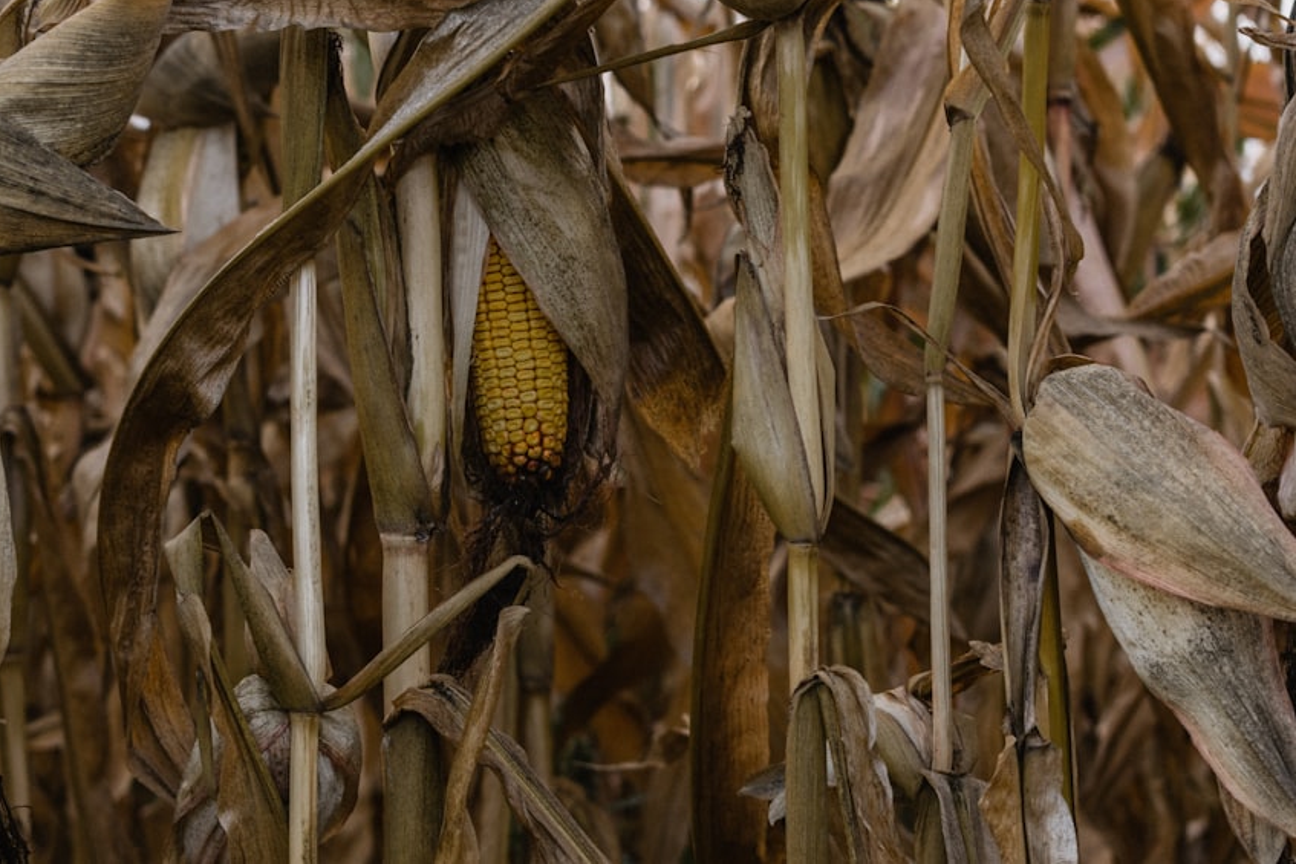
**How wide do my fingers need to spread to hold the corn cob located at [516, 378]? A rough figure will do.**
5 centimetres

